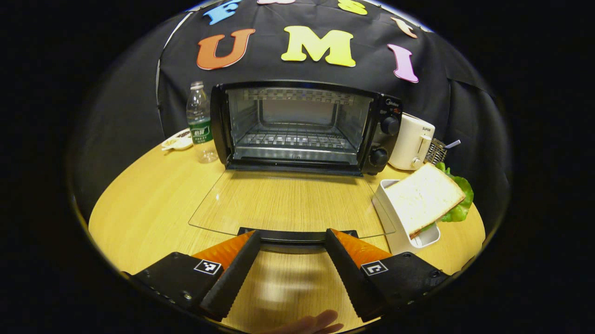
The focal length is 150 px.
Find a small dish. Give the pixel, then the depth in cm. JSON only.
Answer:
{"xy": [177, 139], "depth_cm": 37.9}

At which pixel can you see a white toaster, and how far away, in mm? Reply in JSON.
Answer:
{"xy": [411, 141], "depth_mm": 255}

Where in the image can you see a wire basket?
[437, 150]

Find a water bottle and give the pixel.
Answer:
[199, 122]

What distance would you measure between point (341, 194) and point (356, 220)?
63 millimetres

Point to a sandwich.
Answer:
(425, 196)

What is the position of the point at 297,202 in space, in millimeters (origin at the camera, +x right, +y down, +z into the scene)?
(3, 56, 226)

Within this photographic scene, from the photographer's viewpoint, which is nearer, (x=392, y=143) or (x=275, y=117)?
(x=392, y=143)

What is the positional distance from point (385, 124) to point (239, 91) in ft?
0.798

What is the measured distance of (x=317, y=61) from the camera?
0.450 meters

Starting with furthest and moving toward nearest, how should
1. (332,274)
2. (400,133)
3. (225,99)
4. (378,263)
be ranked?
(400,133) → (225,99) → (332,274) → (378,263)

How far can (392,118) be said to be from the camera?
193 millimetres

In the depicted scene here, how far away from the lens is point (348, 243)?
0.354ft

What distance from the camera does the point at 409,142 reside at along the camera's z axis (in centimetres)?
25.9

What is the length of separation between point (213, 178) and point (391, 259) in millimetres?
308

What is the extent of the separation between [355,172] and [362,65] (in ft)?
1.896

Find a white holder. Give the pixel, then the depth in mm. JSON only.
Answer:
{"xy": [402, 229], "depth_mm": 131}

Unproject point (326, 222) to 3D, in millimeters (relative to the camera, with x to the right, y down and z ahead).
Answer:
(44, 82, 193)

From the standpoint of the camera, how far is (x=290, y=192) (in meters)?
0.245

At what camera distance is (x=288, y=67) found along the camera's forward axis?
469mm

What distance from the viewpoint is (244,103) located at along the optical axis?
266 mm

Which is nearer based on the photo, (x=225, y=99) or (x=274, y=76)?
(x=225, y=99)

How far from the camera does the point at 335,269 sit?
0.132 metres
